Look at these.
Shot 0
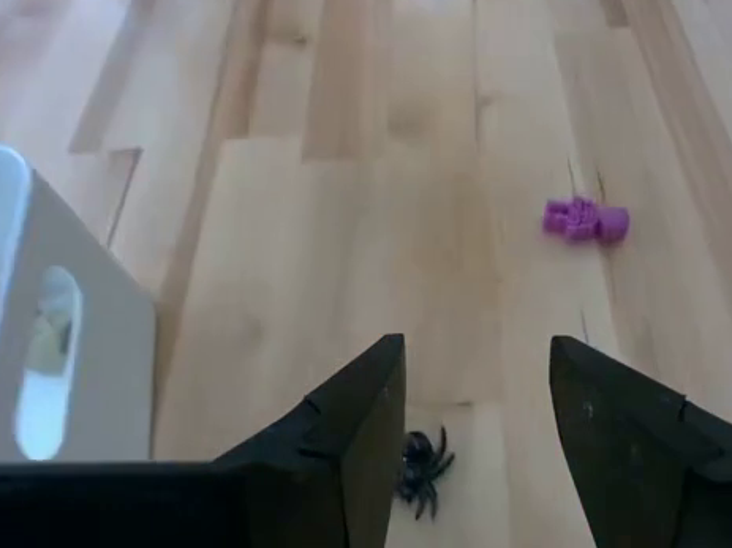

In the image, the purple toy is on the right.
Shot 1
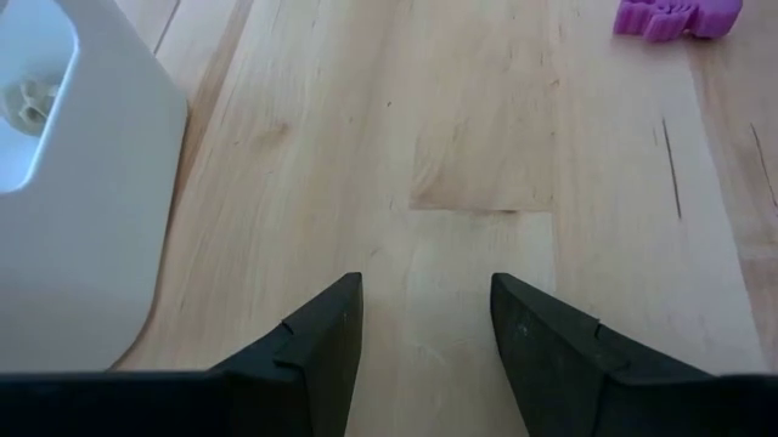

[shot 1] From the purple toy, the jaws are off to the left as seen in the photo.
